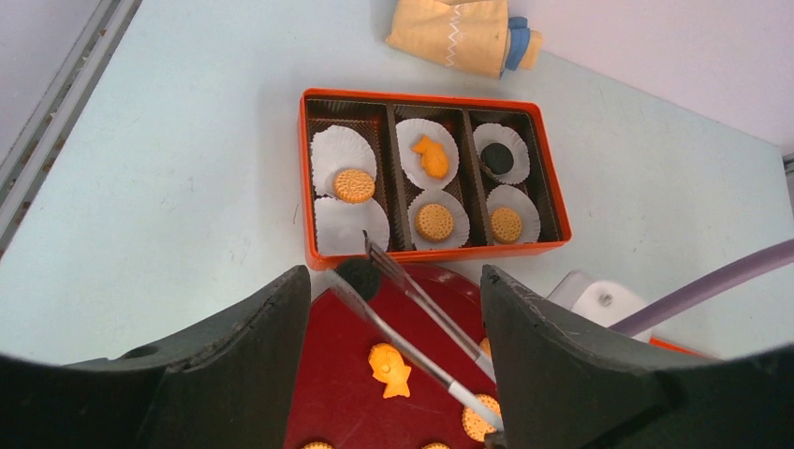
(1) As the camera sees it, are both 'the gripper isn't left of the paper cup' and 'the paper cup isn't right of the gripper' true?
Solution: yes
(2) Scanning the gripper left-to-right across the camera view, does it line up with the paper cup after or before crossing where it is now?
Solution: before
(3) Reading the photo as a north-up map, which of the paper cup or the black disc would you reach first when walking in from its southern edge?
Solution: the paper cup
